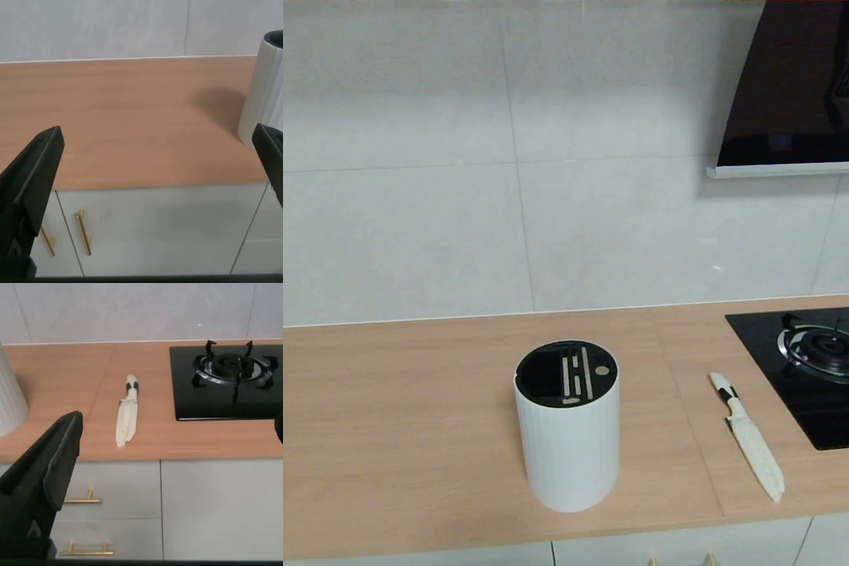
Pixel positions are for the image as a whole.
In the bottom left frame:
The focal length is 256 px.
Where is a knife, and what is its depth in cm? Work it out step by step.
Position in the image: (126, 418)
Edges: (117, 409), (137, 411)
Apparent size = sqrt((137 - 117)**2 + (411 - 409)**2) = 20 px
True size ~ 4.5 cm
Depth = focal length * true size / apparent size = 256 * 4.5 / 20 = 57.6 cm
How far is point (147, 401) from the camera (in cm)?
61.0
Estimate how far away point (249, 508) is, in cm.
62.9
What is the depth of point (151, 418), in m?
0.56
